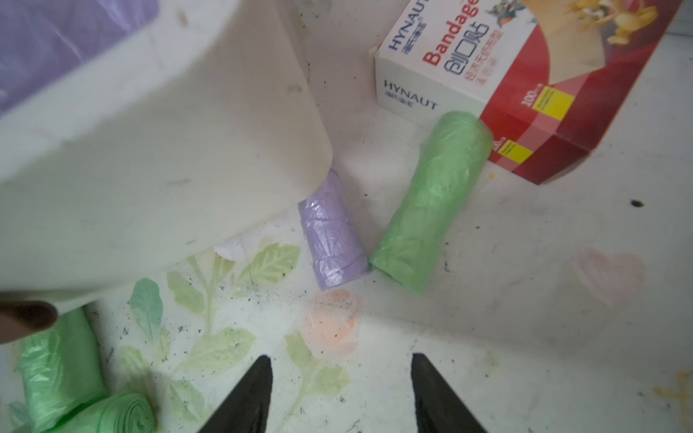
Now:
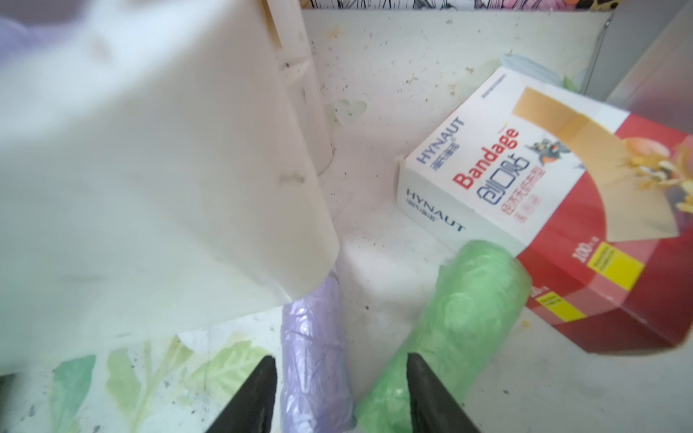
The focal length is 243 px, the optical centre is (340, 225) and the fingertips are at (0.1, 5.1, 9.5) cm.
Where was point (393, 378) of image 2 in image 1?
[392, 232]
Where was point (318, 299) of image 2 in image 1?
[326, 190]
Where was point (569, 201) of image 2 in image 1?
[521, 56]
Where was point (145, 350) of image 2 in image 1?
[196, 270]
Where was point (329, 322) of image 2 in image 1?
[338, 205]
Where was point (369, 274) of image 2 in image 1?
[363, 168]
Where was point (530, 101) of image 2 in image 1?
out of view
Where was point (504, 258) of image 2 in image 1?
[470, 121]
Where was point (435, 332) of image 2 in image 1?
[420, 192]
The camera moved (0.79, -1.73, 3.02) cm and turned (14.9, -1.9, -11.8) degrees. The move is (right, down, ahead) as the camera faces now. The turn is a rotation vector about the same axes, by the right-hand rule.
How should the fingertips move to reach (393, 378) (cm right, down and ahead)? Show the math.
Same point in image 1: (392, 232)
Lens distortion: small, but non-square pixels can throw off triangulation
Depth by eye ≈ 11.0 cm
Right of the camera ≈ 2.4 cm
Down from the camera ≈ 6.5 cm
Offset = (right, down, depth) - fingertips = (2.4, 6.5, 11.0) - (0.1, 5.1, 9.5) = (2.3, 1.4, 1.5) cm
Would the fingertips close on that exact spot? no
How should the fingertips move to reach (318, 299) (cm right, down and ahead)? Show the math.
Same point in image 1: (326, 190)
Lens distortion: small, but non-square pixels can throw off triangulation
Depth by eye ≈ 13.2 cm
Right of the camera ≈ -1.2 cm
Down from the camera ≈ 3.7 cm
Offset = (right, down, depth) - fingertips = (-1.2, 3.7, 13.2) - (0.1, 5.1, 9.5) = (-1.3, -1.4, 3.7) cm
Would the fingertips close on that exact spot? no
